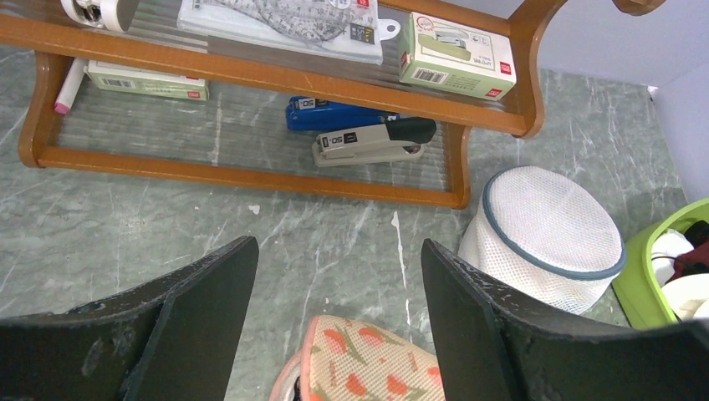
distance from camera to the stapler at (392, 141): 17.1in
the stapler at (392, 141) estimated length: 5.9in
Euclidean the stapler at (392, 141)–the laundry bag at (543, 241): 7.8in
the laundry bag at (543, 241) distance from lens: 14.9in
